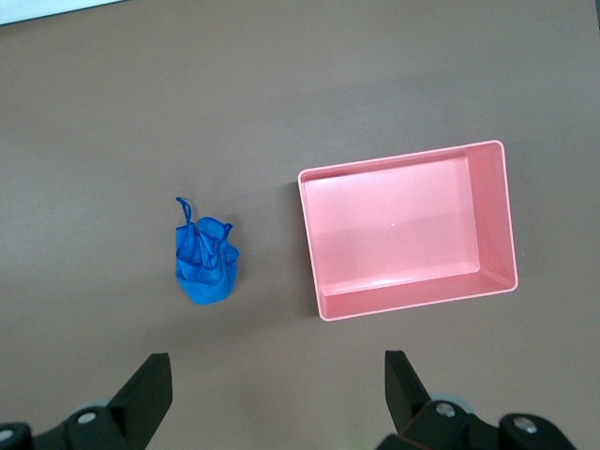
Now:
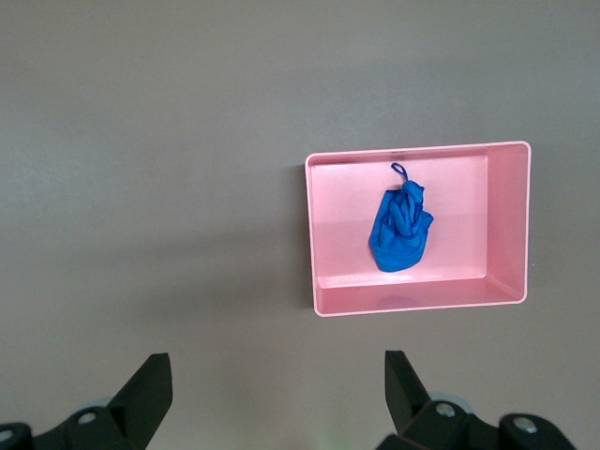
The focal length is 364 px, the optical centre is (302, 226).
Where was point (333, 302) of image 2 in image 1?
[337, 307]
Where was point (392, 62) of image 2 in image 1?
[369, 80]
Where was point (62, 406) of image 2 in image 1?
hidden
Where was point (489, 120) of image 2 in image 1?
[465, 124]
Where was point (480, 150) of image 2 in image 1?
[459, 152]
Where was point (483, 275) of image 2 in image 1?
[477, 269]
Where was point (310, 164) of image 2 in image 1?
[303, 180]
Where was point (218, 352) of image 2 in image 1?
[232, 367]
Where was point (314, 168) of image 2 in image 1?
[307, 183]
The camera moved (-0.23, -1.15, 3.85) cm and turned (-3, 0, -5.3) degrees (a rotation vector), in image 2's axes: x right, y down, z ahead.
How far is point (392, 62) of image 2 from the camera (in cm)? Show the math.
Same point in image 1: (369, 80)
Lens distortion: small
Corrected for the turn = (369, 80) rotated by (3, 0, 5.3) degrees = (385, 64)
Disparity in x = 385 - 392 = -7 px, too small to triangulate
Depth by eye ≈ 57.4 cm
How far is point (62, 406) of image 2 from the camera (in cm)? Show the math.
Same point in image 1: hidden, so can't triangulate
Depth by eye ≈ 67.1 cm
